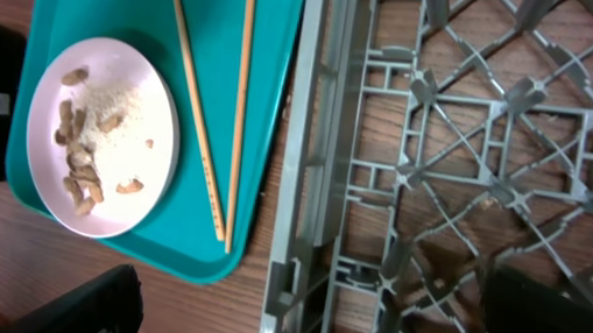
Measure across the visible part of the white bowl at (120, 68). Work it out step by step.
Physical span ≈ 18.6 cm
Edge pixels: (103, 39), (103, 236)
Span in pixels = 236 - 39 = 197 px
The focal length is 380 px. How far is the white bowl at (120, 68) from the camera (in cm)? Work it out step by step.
Distance = focal length × physical span / span in pixels = 380 × 18.6 / 197 = 35.9 cm
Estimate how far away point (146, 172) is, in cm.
34.8
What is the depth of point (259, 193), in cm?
31.7
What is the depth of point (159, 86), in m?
0.339
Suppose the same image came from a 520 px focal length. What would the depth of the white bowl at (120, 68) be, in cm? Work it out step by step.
Distance = focal length × physical span / span in pixels = 520 × 18.6 / 197 = 49.1 cm
